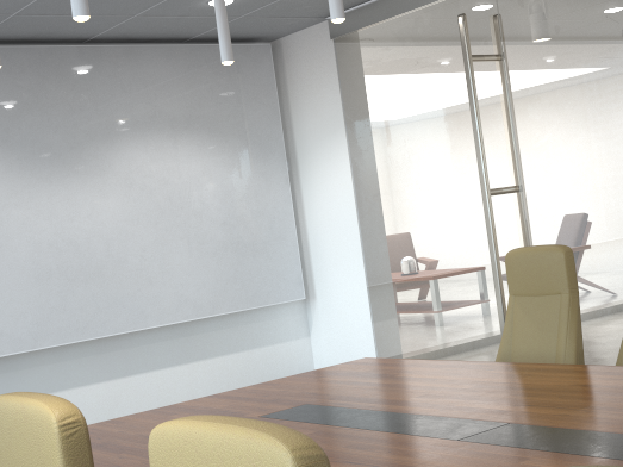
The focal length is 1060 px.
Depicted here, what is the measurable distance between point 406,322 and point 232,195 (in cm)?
199

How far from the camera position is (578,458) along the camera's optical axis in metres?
3.12

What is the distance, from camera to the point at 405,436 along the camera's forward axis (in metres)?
3.74

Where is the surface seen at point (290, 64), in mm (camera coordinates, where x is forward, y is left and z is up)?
(10135, 206, 1620)

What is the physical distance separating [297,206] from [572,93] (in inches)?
139

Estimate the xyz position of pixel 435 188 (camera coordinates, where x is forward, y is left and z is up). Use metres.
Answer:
(8.69, -1.02, 0.37)

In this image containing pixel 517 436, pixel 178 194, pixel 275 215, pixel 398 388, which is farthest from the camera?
pixel 275 215

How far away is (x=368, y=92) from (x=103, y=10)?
245 cm

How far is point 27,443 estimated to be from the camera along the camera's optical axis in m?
2.21

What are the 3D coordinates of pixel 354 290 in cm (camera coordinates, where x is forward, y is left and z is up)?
(974, -40, -52)

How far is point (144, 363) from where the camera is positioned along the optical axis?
9.29 metres

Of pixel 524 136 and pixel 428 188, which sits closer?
pixel 524 136

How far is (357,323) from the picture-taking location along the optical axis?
976 centimetres

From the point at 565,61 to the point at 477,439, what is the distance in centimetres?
455

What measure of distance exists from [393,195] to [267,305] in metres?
1.67

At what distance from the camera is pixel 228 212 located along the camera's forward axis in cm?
967

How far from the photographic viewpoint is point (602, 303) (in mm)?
7476

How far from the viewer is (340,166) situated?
382 inches

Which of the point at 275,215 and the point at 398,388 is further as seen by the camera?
the point at 275,215

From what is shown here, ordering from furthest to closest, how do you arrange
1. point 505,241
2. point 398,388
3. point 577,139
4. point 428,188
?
point 428,188
point 505,241
point 577,139
point 398,388

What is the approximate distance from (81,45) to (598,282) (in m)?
4.66

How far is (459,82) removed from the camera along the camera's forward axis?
27.3ft

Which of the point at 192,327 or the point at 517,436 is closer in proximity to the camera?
the point at 517,436
